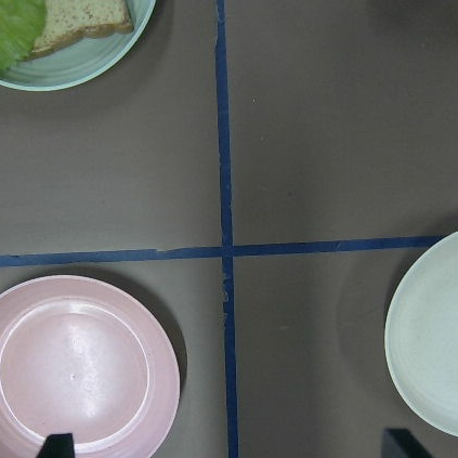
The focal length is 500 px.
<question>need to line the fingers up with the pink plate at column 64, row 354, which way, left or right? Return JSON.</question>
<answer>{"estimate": "left"}</answer>
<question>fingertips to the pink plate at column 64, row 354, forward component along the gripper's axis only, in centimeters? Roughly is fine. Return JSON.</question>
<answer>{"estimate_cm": 31}</answer>
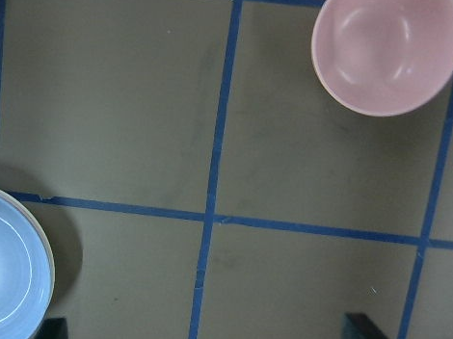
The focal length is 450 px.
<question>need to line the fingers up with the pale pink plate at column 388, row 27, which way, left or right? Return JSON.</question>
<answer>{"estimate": "right"}</answer>
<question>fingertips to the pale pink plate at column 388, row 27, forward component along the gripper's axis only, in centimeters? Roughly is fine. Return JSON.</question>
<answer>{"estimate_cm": 30}</answer>
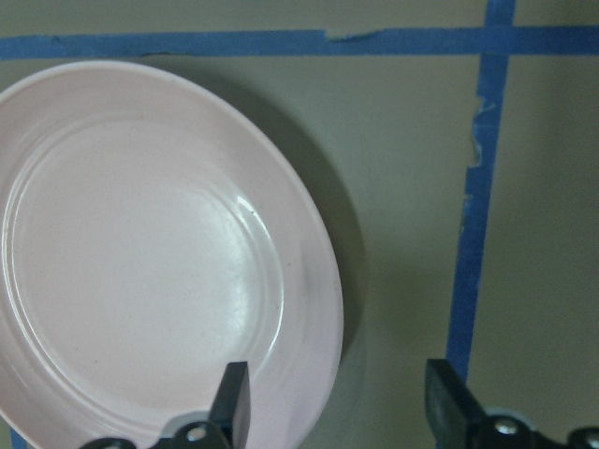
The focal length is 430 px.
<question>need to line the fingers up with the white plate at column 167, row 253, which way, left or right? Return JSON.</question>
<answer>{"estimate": "left"}</answer>
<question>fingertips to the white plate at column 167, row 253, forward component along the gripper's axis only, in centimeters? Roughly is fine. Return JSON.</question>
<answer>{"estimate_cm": 5}</answer>
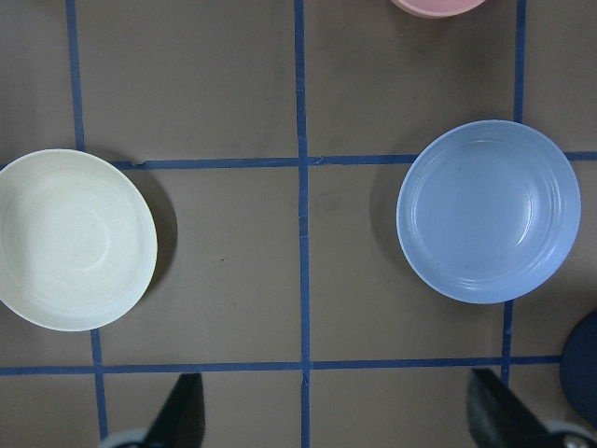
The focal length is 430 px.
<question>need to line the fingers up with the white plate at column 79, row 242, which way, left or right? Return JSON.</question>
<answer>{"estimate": "left"}</answer>
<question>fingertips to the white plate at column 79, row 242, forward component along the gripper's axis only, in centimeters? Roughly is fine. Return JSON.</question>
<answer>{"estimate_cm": 33}</answer>
